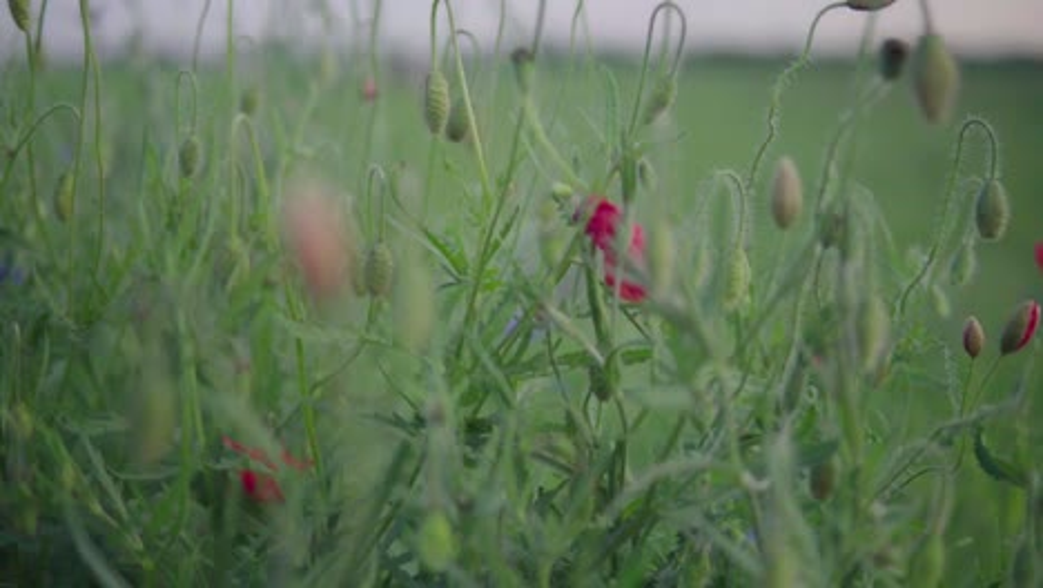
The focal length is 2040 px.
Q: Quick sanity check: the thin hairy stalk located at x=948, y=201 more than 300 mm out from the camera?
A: Yes.
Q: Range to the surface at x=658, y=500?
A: Approx. 607 mm.
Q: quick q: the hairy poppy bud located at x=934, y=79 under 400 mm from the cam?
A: No.
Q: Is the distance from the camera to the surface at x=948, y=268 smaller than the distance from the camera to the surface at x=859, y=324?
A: No.
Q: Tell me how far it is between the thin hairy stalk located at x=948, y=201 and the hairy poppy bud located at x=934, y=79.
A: Approx. 133 mm.
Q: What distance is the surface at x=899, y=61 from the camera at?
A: Approx. 550 mm.
